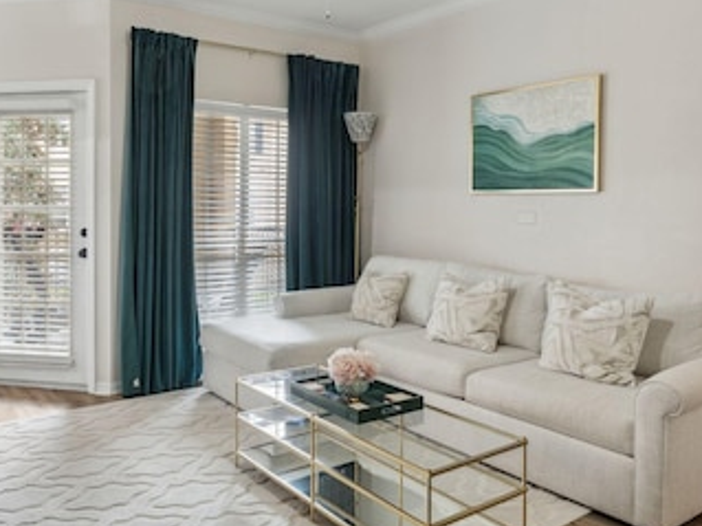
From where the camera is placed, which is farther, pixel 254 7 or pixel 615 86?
pixel 254 7

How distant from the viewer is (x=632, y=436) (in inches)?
110

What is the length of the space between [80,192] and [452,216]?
2.67 m

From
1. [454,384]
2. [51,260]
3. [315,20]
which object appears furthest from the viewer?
[315,20]

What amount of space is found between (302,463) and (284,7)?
3222 mm

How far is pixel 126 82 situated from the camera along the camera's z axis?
402cm

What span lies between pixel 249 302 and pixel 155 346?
948mm

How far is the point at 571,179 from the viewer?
3.99 m

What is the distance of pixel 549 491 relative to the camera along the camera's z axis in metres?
3.09

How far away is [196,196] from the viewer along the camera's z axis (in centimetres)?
455

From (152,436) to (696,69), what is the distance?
3.46 m

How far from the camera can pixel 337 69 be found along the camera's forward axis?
512 cm

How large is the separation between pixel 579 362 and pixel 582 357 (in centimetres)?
2

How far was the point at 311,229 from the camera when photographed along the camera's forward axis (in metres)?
5.08

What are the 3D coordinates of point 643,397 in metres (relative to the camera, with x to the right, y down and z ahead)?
(1.11, 0.50, 2.73)

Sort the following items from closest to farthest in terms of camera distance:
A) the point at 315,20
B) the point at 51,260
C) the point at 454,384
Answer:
the point at 454,384
the point at 51,260
the point at 315,20

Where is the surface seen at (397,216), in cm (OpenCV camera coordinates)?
(34, -39, 515)

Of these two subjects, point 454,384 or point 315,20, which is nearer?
point 454,384

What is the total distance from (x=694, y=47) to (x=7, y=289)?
4440 millimetres

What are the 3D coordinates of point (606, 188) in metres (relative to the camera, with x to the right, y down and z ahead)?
(1.43, -0.45, 3.86)

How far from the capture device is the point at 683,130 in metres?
3.53

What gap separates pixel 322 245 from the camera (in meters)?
5.14

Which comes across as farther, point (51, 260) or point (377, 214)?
point (377, 214)
